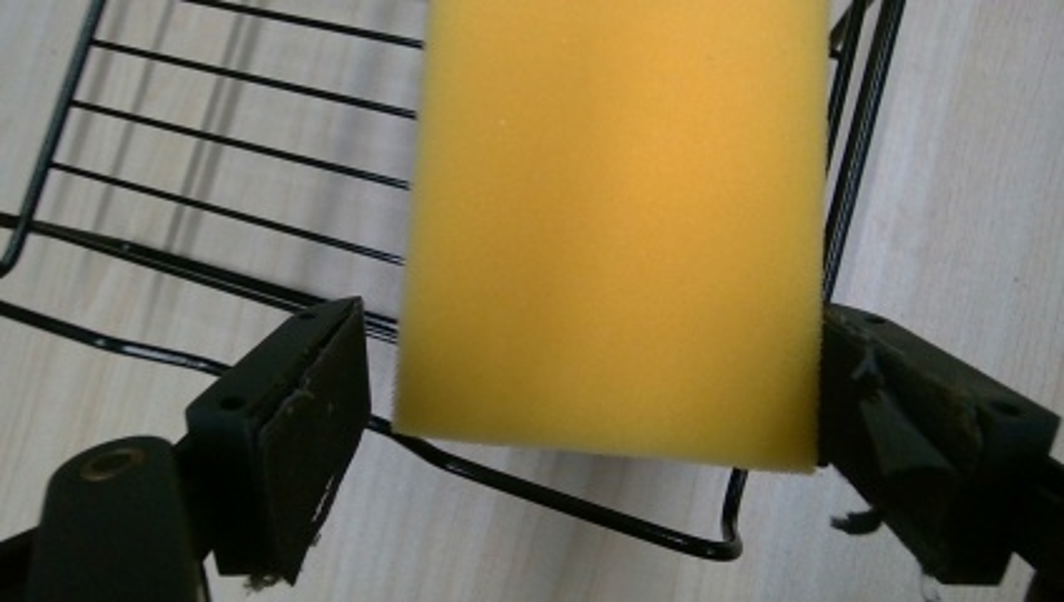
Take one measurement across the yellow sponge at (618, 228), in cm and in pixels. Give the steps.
True span ≈ 6.3 cm
Opposite edges: (413, 221), (819, 235)
Span in pixels = √((819 - 413)² + (235 - 221)²) = 406 px
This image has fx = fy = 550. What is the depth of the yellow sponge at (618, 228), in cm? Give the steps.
Distance from the camera = focal length · true span / span in pixels = 550 · 6.3 / 406 = 8.5 cm
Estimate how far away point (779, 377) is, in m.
0.081
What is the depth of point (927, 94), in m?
0.149
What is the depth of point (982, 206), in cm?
14.5
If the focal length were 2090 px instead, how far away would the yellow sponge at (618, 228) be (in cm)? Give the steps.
Distance from the camera = focal length · true span / span in pixels = 2090 · 6.3 / 406 = 32.4 cm
